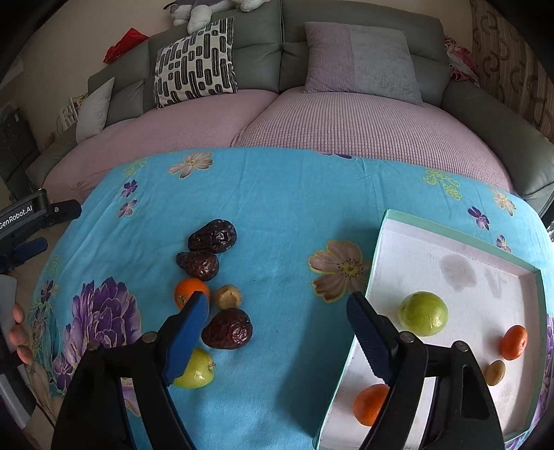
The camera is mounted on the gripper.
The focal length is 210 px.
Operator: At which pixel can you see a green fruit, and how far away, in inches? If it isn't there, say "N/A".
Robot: (422,313), 5.1 inches
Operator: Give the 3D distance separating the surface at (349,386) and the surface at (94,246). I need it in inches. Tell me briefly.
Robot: A string stretched from the surface at (349,386) to the surface at (94,246) would measure 15.4 inches.
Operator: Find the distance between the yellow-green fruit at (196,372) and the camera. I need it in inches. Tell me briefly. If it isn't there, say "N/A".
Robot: The yellow-green fruit at (196,372) lies at roughly 5.3 inches from the camera.
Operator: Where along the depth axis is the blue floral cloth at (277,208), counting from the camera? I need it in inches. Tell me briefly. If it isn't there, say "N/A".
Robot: Measured from the camera, the blue floral cloth at (277,208) is 10.3 inches away.
